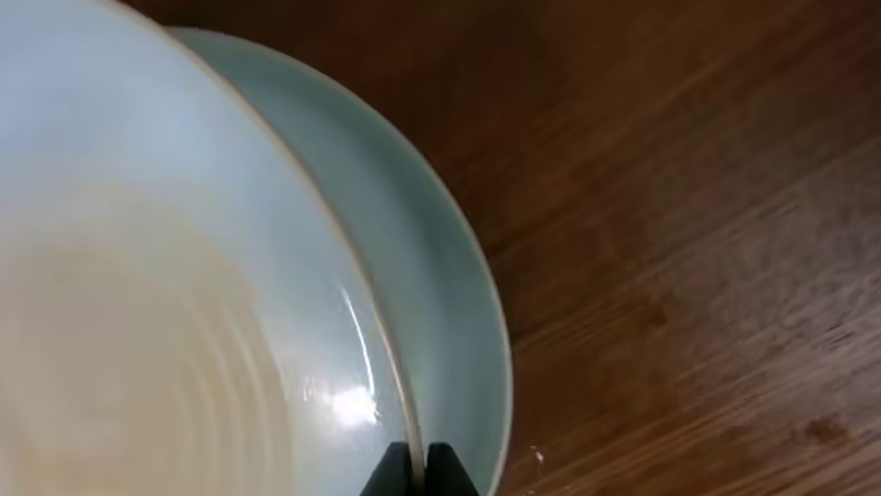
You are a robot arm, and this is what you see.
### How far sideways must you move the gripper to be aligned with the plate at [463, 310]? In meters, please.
About 0.013 m to the right.

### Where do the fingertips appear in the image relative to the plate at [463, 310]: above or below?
In the image, the fingertips are below the plate at [463, 310].

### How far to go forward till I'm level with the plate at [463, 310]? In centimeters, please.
6.2 cm.

